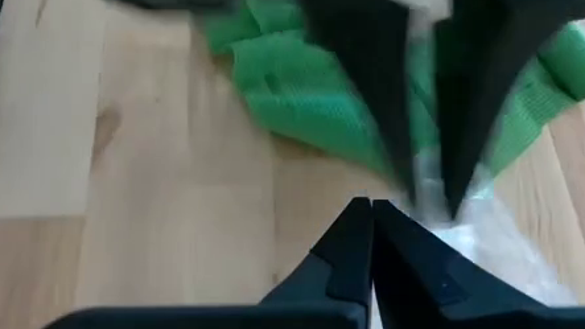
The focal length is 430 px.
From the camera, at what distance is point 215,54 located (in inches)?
9.48

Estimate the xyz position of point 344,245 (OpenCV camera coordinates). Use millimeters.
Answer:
(10, 15, 78)

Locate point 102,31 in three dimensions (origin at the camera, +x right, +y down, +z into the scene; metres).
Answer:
(-0.102, -0.073, 0.238)

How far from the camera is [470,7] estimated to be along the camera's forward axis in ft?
0.415

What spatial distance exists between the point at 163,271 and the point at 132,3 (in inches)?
5.39

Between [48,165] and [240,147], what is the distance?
0.292 ft

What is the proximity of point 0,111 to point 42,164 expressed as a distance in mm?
35

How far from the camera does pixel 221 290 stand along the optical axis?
0.199 m

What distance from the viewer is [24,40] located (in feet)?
0.755

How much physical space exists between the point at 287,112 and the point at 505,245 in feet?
0.450

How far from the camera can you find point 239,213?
8.37 inches

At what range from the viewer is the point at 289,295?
6.2 cm

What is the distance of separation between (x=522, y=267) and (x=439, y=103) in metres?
0.130

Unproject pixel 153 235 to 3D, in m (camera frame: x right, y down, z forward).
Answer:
(-0.063, 0.032, 0.204)

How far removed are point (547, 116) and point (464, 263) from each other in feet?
0.763

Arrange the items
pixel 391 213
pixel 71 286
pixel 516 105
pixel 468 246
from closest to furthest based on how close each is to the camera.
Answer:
pixel 391 213 < pixel 71 286 < pixel 468 246 < pixel 516 105

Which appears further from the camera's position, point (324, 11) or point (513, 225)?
point (513, 225)

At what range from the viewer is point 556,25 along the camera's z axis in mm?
109

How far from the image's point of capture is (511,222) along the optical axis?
0.228 meters

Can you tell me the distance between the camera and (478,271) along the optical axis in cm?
6.6

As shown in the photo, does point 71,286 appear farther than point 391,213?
Yes

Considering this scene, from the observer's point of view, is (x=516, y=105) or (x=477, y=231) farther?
(x=516, y=105)

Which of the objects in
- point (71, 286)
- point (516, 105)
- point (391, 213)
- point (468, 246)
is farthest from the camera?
point (516, 105)
